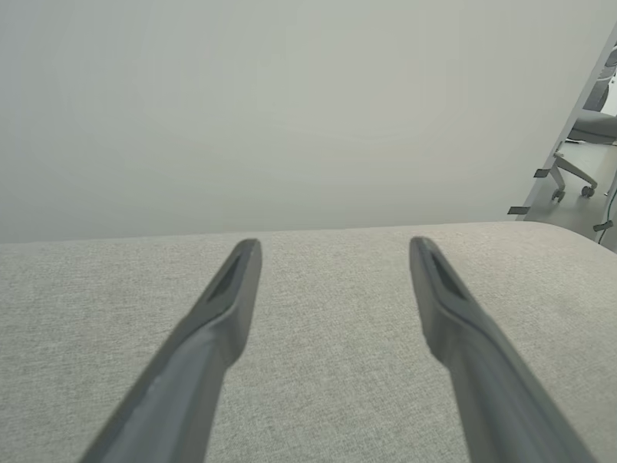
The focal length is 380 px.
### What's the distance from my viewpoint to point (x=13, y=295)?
0.245 m

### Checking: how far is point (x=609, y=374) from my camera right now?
0.278 m

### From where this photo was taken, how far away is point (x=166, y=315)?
0.251 m

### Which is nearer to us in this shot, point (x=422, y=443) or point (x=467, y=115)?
point (x=422, y=443)

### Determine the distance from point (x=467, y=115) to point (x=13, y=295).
0.661 m

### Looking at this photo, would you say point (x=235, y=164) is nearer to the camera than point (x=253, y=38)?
no

